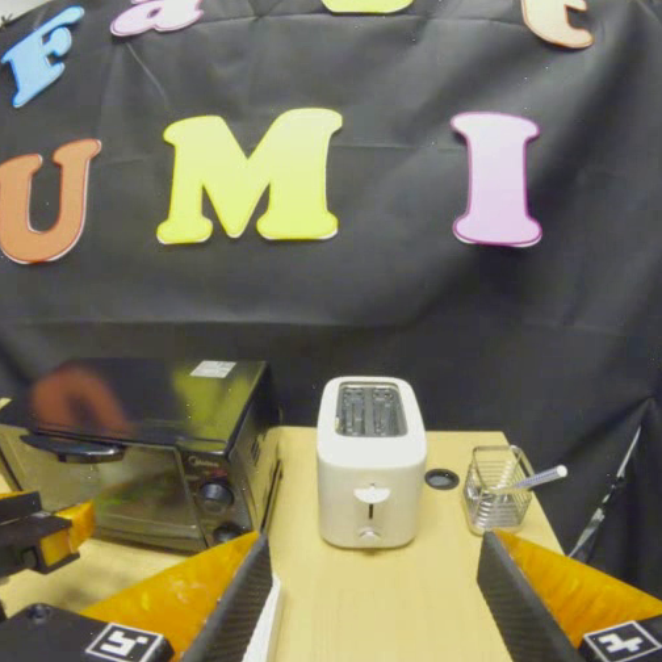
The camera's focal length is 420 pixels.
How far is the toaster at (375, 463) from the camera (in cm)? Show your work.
Actual size ~ 10.7 cm
Edges: (318, 463), (426, 463)
Size in the image = 426 - 318 = 108 px
Depth = focal length * actual size / size in the image = 420 * 10.7 / 108 = 41.6 cm
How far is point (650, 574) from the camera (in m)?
0.65
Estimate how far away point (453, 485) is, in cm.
56.2
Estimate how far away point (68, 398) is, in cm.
42.3
